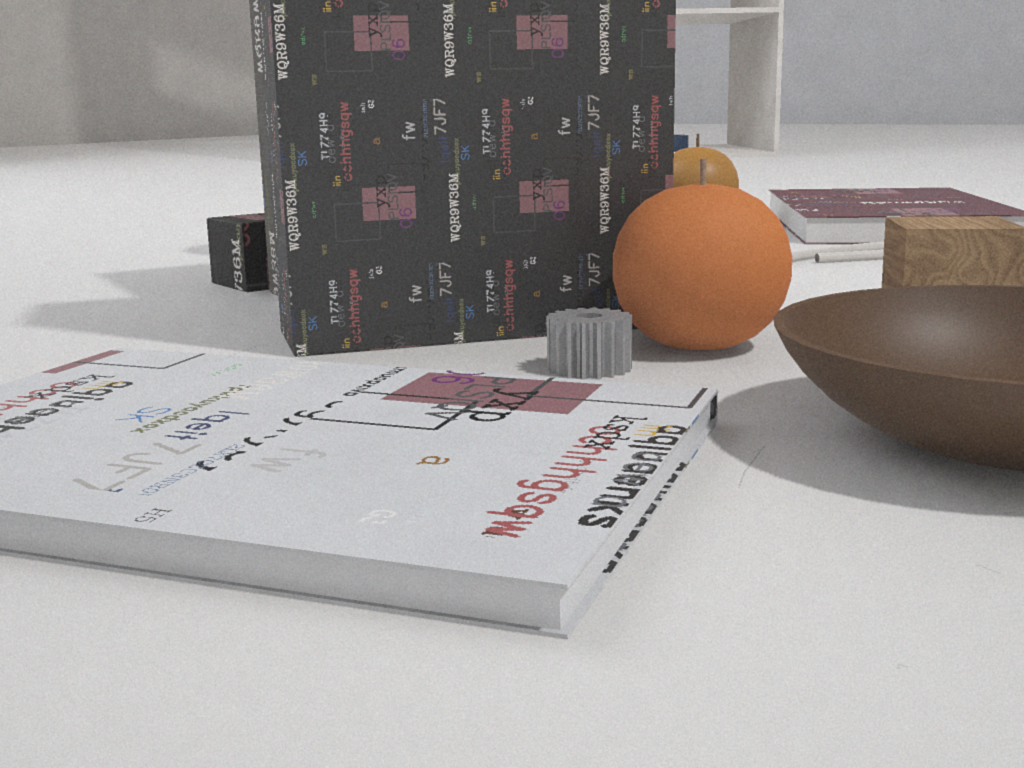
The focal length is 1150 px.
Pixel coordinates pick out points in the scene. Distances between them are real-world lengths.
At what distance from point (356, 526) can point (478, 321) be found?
247 mm

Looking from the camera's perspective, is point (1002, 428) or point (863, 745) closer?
point (863, 745)

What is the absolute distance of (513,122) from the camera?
47.8 centimetres

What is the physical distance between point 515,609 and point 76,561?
4.24 inches

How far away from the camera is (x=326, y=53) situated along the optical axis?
1.478 ft

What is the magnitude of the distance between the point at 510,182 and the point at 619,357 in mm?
100

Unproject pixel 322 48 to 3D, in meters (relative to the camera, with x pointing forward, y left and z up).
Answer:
(0.450, 0.074, 0.131)

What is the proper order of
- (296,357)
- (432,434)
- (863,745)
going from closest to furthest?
(863,745)
(432,434)
(296,357)

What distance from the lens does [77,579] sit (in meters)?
0.259

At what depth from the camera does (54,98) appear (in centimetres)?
286.6

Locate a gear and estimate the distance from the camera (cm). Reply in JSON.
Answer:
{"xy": [589, 343], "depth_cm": 42.7}

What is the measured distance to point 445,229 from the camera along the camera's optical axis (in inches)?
18.91

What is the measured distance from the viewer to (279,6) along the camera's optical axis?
0.442 metres

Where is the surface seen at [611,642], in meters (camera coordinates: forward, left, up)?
(0.224, -0.019, -0.050)

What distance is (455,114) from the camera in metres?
0.470

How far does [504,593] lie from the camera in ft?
0.753

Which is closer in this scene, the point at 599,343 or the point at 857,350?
the point at 857,350

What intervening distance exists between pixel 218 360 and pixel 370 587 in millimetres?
201
